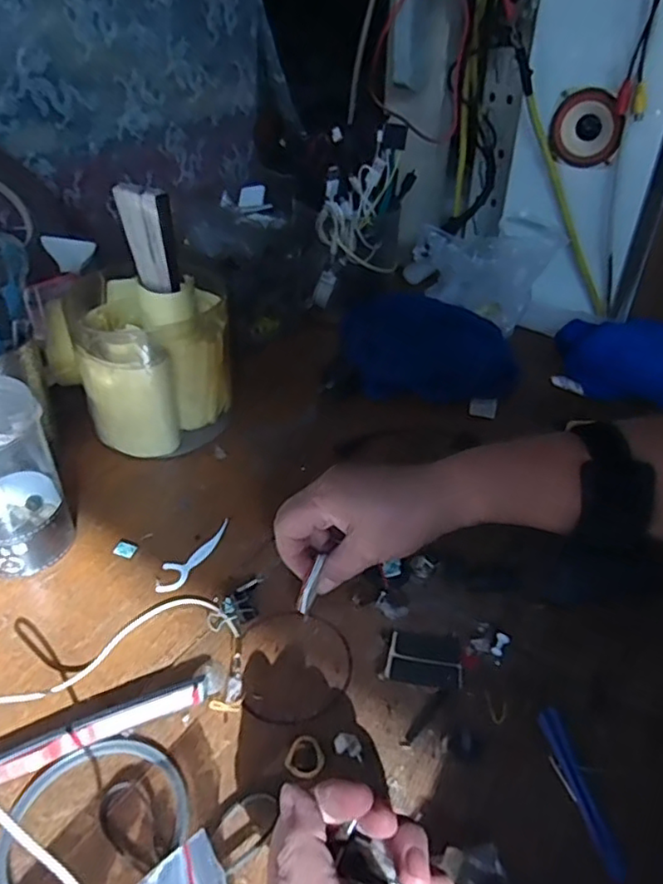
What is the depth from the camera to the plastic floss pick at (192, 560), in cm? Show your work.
Edges: (228, 520), (156, 592)
Real span across the view ≈ 7.3 cm
Span in the image = √((228 - 156)² + (592 - 520)²) = 102 px
Focal length ≈ 620 px
Distance from the camera = focal length × real span / span in the image = 620 × 7.3 / 102 = 44.4 cm
